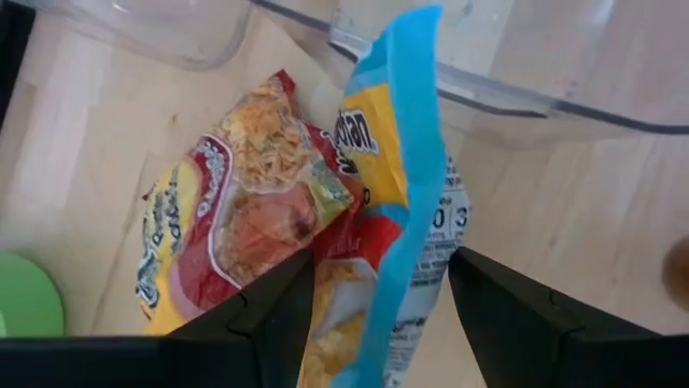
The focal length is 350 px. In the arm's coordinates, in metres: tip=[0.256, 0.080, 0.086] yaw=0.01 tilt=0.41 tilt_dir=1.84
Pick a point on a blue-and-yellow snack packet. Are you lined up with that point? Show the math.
Blue-and-yellow snack packet: at (393, 162)
Going straight down, the gripper lands at: (379, 258)
Gap right in the image ≈ 0.004 m
Gap up in the image ≈ 0.027 m
Image right, in the arm's axes = (cos(yaw), sin(yaw)) = (cos(0.01), sin(0.01)) = (1.000, 0.010)
Image up, in the arm's axes = (-sin(yaw), cos(yaw)) = (-0.010, 1.000)
Move = gap right * image right + gap up * image up = 0.004 * (1.000, 0.010) + 0.027 * (-0.010, 1.000) = (0.004, 0.027) m
Goal = tip + move = (0.256, 0.080) + (0.004, 0.027) = (0.260, 0.107) m
Length of the move = sqrt(0.004^2 + 0.027^2) = 0.027 m
Lined up (within 0.02 m)? 0.027 >= 0.02, so no
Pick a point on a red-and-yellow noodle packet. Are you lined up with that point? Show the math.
Red-and-yellow noodle packet: at (238, 225)
Going straight down, the gripper lands at: (379, 258)
Gap right in the image ≈ -0.048 m
Gap up in the image ≈ 0.010 m
Image right, in the arm's axes = (cos(yaw), sin(yaw)) = (cos(0.01), sin(0.01)) = (1.000, 0.010)
Image up, in the arm's axes = (-sin(yaw), cos(yaw)) = (-0.010, 1.000)
Move = gap right * image right + gap up * image up = -0.048 * (1.000, 0.010) + 0.010 * (-0.010, 1.000) = (-0.048, 0.010) m
Goal = tip + move = (0.256, 0.080) + (-0.048, 0.010) = (0.208, 0.090) m
Length of the move = sqrt((-0.048)^2 + 0.010^2) = 0.049 m
Lined up (within 0.02 m)? 0.049 >= 0.02, so no
